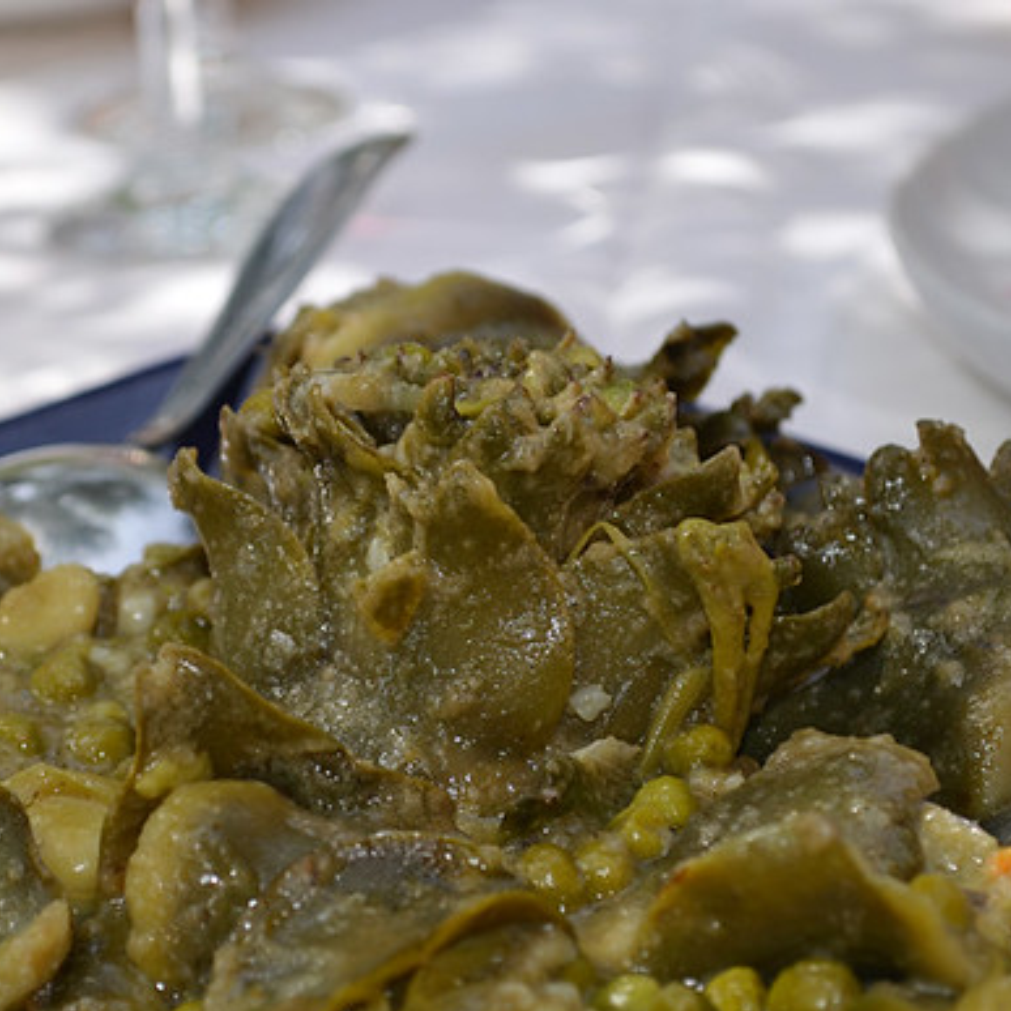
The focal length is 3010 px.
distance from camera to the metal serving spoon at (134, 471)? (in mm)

Maybe 587 mm.

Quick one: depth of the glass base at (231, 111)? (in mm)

Depth: 861 mm.

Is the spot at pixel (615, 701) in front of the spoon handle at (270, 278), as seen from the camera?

yes

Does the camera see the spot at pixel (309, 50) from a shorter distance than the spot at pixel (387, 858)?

no

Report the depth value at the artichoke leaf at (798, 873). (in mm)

About 411 mm.

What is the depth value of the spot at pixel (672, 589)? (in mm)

About 461 mm.

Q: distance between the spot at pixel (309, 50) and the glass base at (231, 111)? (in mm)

It comes to 76 mm.

